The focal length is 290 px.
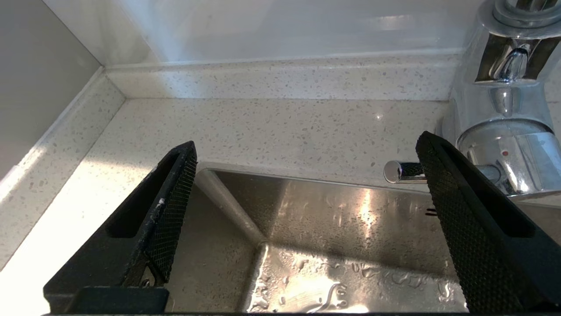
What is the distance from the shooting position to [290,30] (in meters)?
0.277

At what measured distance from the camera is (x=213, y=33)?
12.28 inches

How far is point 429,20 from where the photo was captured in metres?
0.231

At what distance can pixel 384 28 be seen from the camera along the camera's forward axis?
0.810 feet

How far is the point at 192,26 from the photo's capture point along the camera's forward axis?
1.060 ft

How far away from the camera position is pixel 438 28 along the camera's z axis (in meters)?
0.233

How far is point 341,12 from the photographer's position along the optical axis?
0.816 feet

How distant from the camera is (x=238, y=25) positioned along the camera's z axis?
11.43 inches
